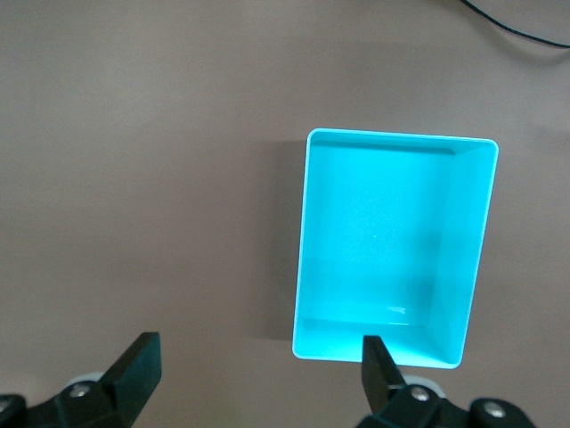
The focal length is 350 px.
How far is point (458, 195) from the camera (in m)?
0.515
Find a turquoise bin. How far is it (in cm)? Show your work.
Pixel: (462, 250)
Edge pixels: (300, 242), (480, 255)
Apparent size = √((480 - 300)² + (255 - 242)²) = 180 px
Actual size ≈ 26.0 cm
Distance = focal length × actual size / apparent size = 350 × 26.0 / 180 = 50.6 cm
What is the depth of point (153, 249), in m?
0.570
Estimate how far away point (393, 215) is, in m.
0.550
